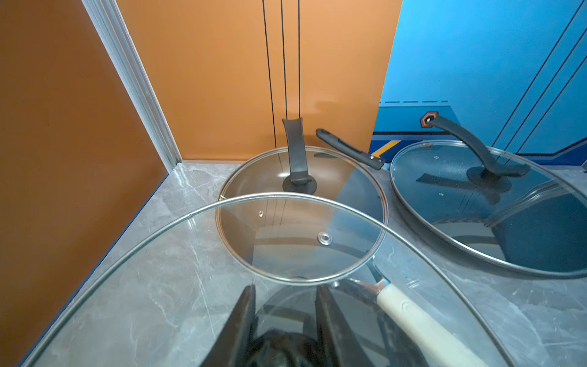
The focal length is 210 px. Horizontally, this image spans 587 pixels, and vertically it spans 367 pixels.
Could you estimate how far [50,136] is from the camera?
0.363 meters

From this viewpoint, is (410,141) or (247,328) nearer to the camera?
(247,328)

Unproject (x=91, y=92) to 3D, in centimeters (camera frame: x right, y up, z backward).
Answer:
(-41.1, 17.3, -43.1)

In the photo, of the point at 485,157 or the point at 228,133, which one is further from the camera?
the point at 228,133

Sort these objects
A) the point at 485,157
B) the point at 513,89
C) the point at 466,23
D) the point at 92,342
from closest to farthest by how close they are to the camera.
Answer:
the point at 92,342 < the point at 485,157 < the point at 466,23 < the point at 513,89

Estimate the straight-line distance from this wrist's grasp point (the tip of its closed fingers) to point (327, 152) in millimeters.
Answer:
415

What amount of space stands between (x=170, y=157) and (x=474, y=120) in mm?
870

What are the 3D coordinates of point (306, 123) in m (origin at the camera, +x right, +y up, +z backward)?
(0.054, 0.148, -0.574)

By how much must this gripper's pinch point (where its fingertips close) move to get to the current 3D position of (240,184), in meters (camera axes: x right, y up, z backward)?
(-0.101, 0.041, -0.347)

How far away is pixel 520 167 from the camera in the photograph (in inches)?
12.91

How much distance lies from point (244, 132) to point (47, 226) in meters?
0.437

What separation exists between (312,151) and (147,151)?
0.465 meters

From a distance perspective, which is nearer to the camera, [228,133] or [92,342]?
[92,342]

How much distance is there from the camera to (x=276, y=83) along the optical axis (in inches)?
20.33

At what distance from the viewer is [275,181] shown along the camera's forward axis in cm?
48.3

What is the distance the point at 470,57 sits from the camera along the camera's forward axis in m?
0.447

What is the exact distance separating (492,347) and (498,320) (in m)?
0.338

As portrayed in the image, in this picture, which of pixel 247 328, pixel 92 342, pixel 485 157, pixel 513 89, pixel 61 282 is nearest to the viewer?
pixel 247 328

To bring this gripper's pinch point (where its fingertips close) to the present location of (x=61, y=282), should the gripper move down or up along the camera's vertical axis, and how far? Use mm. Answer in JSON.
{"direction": "down", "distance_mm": 124}

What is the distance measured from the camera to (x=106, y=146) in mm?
463

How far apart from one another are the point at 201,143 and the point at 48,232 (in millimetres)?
378

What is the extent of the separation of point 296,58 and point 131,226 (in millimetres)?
527

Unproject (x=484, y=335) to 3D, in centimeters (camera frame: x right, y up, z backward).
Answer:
(8.7, -6.4, -9.0)

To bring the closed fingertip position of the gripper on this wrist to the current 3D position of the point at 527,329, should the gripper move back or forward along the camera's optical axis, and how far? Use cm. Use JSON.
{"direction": "forward", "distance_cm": 20.0}

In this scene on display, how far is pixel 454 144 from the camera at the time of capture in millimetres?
487

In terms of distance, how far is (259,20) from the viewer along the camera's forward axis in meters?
0.440

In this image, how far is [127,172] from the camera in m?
0.518
